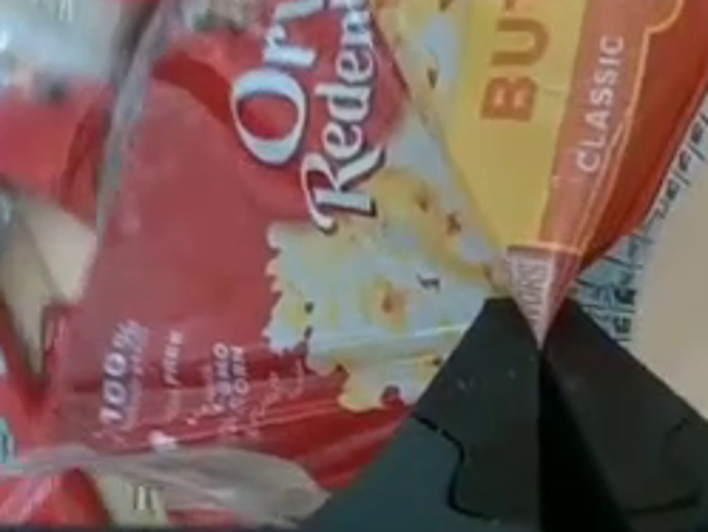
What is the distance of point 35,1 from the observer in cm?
29.9

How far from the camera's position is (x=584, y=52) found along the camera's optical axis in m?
0.10

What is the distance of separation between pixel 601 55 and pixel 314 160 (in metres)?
0.05

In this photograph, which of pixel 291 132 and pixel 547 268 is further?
pixel 291 132

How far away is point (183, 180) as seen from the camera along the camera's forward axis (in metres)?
0.14

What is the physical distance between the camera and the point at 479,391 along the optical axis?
0.268 ft

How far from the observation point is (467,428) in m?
0.07

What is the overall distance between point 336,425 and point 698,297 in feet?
0.38

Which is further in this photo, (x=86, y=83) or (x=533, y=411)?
(x=86, y=83)

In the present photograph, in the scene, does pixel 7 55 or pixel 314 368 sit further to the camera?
pixel 7 55

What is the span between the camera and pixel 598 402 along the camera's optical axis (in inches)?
3.09

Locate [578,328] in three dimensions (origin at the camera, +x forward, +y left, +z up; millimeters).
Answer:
(95, -23, -6)

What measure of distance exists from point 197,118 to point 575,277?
6.8 centimetres

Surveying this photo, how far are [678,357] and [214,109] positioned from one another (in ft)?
0.41

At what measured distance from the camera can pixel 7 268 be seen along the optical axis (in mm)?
310

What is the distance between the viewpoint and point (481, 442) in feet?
0.24

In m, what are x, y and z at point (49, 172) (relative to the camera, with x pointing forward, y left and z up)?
(0.287, 0.091, 0.029)
